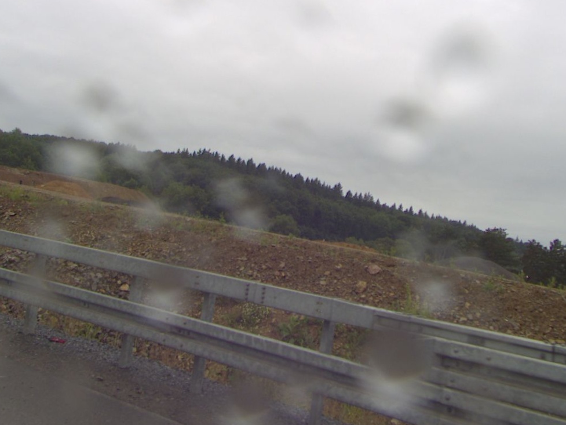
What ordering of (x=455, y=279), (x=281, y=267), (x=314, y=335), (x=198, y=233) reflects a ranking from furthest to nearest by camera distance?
(x=198, y=233) → (x=281, y=267) → (x=455, y=279) → (x=314, y=335)

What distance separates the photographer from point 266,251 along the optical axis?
46.2 feet

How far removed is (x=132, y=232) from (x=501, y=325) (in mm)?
10261

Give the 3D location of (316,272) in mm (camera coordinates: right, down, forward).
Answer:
(759, 1314, 12964)

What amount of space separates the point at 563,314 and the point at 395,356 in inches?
131

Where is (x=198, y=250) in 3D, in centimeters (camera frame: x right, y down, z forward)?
(-216, 95, 1462)

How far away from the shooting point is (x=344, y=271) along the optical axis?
507 inches

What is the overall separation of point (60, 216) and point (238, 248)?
22.0 ft

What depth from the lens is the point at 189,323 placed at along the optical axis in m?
12.1

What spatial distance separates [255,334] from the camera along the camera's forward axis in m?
11.4

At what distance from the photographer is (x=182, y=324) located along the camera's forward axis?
12.0m

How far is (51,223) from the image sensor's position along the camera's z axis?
57.1 ft

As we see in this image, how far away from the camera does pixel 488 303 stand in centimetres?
1144

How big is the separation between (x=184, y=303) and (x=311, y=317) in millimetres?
8283

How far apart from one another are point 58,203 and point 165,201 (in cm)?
444

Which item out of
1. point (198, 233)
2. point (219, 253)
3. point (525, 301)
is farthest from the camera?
point (198, 233)

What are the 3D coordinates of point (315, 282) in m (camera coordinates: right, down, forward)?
(0.73, 1.50, 12.79)

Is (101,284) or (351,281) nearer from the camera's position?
(101,284)

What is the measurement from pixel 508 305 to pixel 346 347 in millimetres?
3371

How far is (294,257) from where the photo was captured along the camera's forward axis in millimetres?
13563

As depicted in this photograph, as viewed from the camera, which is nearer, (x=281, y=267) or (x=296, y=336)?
(x=296, y=336)

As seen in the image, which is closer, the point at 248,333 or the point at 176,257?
the point at 248,333

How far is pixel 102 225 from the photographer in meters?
16.7
